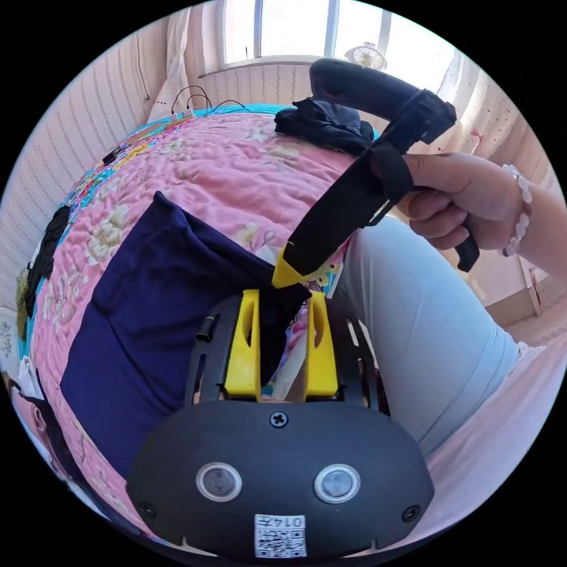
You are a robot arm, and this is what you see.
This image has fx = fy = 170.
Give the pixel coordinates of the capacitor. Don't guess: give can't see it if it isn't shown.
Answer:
can't see it
How far from the camera would you say the navy shirt seen at x=147, y=319 is? Use centimeters. Don't guess: give can't see it if it isn't shown.
Answer:
17.9
what depth is the surface at x=341, y=381 at
Use centimeters.
Answer:
6.3
